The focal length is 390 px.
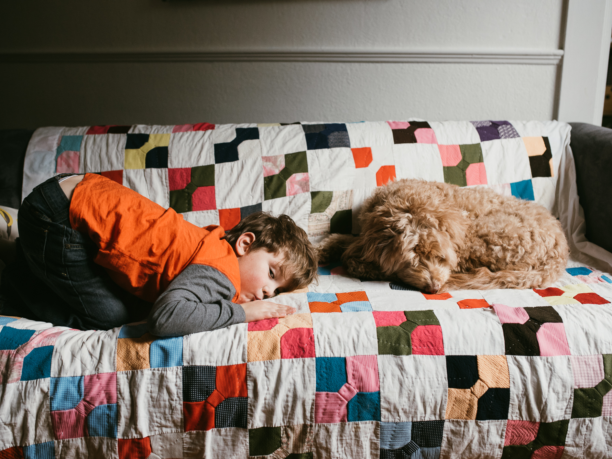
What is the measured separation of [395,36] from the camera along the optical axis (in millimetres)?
2213

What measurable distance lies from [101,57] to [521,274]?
8.02 ft

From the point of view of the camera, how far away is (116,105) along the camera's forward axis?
2.35 metres

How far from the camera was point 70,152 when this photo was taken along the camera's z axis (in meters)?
1.78

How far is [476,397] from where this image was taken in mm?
1022

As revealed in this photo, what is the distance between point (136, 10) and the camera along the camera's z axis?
2204 mm

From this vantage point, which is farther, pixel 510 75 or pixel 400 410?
pixel 510 75

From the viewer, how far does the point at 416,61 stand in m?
2.24

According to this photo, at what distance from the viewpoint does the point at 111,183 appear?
1206 millimetres

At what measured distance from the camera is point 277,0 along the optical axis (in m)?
2.17

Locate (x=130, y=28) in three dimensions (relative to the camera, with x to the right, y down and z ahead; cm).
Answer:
(-101, -116, 223)

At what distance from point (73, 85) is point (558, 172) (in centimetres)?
273

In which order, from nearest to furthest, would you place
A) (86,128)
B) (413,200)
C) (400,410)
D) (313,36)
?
(400,410) → (413,200) → (86,128) → (313,36)

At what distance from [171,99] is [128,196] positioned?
1.38m

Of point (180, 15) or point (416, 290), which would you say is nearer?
point (416, 290)

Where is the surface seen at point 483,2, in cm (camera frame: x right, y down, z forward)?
(98, -126, 217)

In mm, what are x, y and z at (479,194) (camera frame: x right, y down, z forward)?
(700, -140, 1579)

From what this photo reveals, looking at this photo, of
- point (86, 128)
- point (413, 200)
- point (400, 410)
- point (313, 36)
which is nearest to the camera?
point (400, 410)

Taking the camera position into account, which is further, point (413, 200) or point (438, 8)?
point (438, 8)

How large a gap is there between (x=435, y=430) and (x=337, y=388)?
0.29m

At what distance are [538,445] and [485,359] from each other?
0.90 ft

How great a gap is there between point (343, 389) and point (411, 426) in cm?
21

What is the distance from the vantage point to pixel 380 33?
7.25 feet
